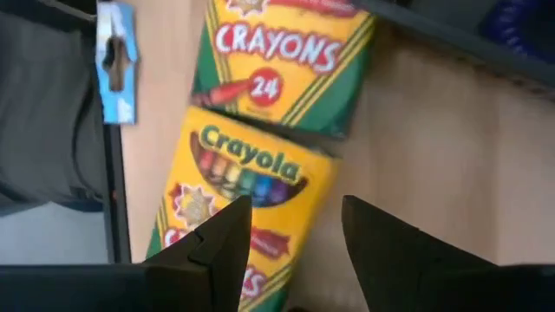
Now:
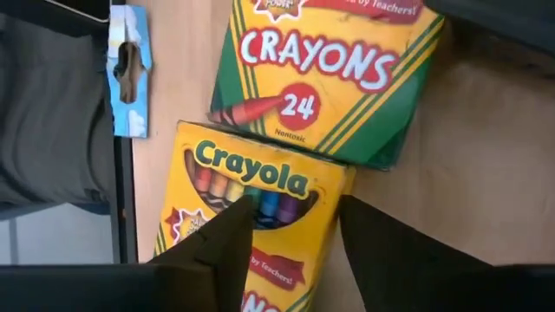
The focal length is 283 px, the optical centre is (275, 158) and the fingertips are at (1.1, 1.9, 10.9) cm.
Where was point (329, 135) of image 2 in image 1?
[291, 110]
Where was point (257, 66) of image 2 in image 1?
[230, 54]
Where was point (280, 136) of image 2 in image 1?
[250, 113]
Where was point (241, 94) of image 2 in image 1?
[217, 79]
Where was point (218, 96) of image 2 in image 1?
[197, 81]
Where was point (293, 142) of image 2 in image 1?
[261, 117]
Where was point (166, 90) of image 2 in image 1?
[152, 80]
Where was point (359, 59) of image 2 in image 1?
[312, 47]
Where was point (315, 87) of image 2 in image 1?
[278, 70]
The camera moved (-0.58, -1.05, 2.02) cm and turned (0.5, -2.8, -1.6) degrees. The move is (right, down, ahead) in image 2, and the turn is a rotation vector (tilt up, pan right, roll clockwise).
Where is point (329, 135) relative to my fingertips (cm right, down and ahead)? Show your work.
In image 1: (291, 110)
Lens distortion: small
With the camera's turn undone = (291, 110) rotated by (-0.5, 2.8, 1.6) degrees = (306, 113)
Parallax in x = 306 - 329 = -23 px
Pixels from centre = 306 - 275 = 31 px
Depth = (focal length · move right - pixels from centre · move ahead) / parallax = (283 · (-0.58) - 31 · 2.02) / (-23) = (-164.14 - 62.62) / (-23) = -226.76 / (-23) = 9.9 cm
Right of the camera = (x - centre x) · depth / focal length = (329 - 275) · 9.9 / 283 = 1.9 cm
Down from the camera = (y - centre y) · depth / focal length = (135 - 158) · 9.9 / 283 = -0.8 cm
Offset = (right, down, depth) - fingertips = (1.9, -0.8, 9.9) - (1.1, 1.9, 10.9) = (0.8, -2.7, -1.0) cm
Would the fingertips close on that exact spot? no
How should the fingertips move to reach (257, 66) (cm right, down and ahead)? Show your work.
In image 1: (230, 54)
Lens distortion: small
With the camera's turn undone = (230, 54) rotated by (-0.5, 2.8, 1.6) degrees = (247, 56)
Parallax in x = 247 - 257 = -10 px
Pixels from centre = 247 - 275 = -28 px
Depth = (focal length · move right - pixels from centre · move ahead) / parallax = (283 · (-0.58) - (-28) · 2.02) / (-10) = (-164.14 - (-56.56)) / (-10) = -107.58 / (-10) = 10.8 cm
Right of the camera = (x - centre x) · depth / focal length = (257 - 275) · 10.8 / 283 = -0.7 cm
Down from the camera = (y - centre y) · depth / focal length = (66 - 158) · 10.8 / 283 = -3.5 cm
Offset = (right, down, depth) - fingertips = (-0.7, -3.5, 10.8) - (1.1, 1.9, 10.9) = (-1.8, -5.4, -0.1) cm
Would the fingertips close on that exact spot? no
